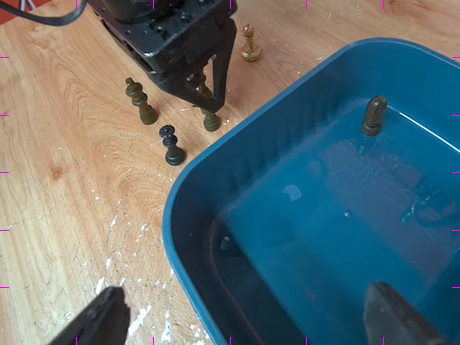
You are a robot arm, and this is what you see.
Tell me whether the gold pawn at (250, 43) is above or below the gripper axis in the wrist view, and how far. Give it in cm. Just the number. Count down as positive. -1.2
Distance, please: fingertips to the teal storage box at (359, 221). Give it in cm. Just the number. 16.9
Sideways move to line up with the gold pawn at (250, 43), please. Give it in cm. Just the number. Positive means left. -0.2
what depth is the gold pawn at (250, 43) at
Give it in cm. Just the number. 36.5
